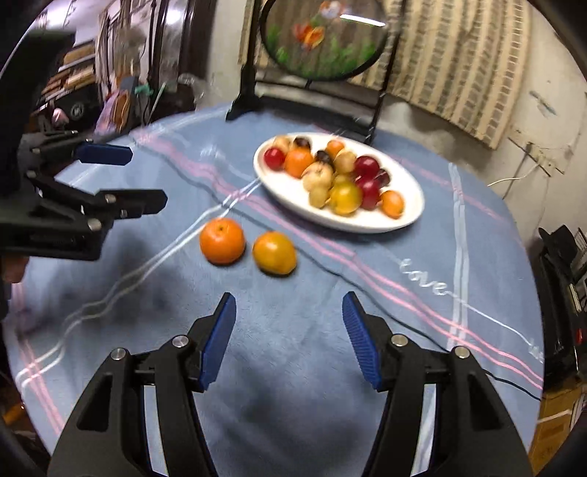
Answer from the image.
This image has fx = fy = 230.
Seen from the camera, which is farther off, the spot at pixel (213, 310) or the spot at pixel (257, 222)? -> The spot at pixel (257, 222).
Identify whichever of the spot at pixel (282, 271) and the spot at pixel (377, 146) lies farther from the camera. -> The spot at pixel (377, 146).
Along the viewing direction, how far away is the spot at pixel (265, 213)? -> 265 mm.
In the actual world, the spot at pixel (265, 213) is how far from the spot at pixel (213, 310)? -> 131 mm.
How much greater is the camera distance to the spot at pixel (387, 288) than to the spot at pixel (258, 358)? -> 55 mm.
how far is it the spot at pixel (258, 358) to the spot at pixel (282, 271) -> 79 mm.
